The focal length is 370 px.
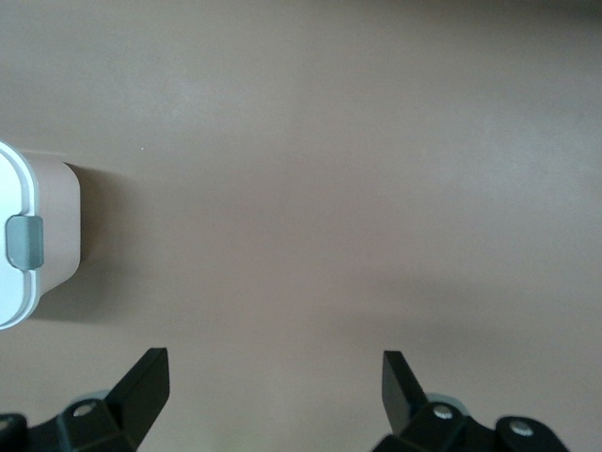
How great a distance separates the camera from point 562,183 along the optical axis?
1.862ft

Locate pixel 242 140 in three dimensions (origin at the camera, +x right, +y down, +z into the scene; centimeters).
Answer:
(-9.3, -13.2, 55.6)

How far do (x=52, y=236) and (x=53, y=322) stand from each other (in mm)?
210

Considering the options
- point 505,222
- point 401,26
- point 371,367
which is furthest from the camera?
point 371,367

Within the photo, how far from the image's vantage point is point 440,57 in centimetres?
53.8

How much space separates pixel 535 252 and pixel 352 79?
403mm

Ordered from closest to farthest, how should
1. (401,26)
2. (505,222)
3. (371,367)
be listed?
(401,26) < (505,222) < (371,367)

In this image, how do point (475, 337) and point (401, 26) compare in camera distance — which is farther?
point (475, 337)

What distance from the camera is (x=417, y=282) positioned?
1.941 feet

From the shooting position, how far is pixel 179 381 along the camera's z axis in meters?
0.619

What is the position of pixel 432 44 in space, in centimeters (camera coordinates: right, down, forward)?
(19.1, -27.1, 53.5)

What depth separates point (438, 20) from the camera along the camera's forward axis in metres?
0.530

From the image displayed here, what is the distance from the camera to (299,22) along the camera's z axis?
530 mm

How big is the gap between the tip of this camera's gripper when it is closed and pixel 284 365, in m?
0.483

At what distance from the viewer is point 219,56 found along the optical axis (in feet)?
1.762

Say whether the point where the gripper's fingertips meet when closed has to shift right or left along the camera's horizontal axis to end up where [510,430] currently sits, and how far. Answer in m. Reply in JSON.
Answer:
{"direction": "right", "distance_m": 0.067}

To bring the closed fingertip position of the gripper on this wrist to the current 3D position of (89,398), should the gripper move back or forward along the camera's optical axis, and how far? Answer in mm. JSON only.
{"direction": "back", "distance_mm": 42}

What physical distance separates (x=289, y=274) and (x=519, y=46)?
1.608 feet

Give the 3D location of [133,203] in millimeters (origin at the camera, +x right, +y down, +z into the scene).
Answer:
(-268, -37, 571)

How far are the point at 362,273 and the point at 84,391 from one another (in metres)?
0.518

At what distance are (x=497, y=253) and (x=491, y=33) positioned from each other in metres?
0.335

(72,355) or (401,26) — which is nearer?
(401,26)

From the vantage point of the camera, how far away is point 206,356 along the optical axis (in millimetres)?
611

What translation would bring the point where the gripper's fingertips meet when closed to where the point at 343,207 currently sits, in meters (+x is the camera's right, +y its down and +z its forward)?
(0.074, -0.091, 0.409)

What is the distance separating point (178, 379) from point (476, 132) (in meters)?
0.630

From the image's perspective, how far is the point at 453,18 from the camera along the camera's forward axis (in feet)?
1.737

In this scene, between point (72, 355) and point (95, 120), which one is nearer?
point (95, 120)
